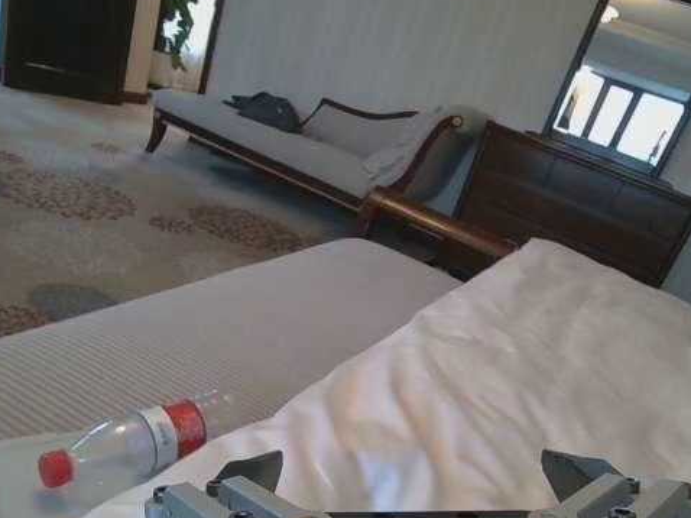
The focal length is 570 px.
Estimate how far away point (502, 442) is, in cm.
53.7
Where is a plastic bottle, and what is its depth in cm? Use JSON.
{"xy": [130, 447], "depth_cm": 55.2}
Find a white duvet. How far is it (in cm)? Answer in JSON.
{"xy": [551, 352], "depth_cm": 80.8}
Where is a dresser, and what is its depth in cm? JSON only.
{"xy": [532, 187], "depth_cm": 287.1}
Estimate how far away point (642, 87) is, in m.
2.934
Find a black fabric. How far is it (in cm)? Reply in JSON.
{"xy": [272, 110], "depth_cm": 340.2}
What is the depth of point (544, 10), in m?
3.014
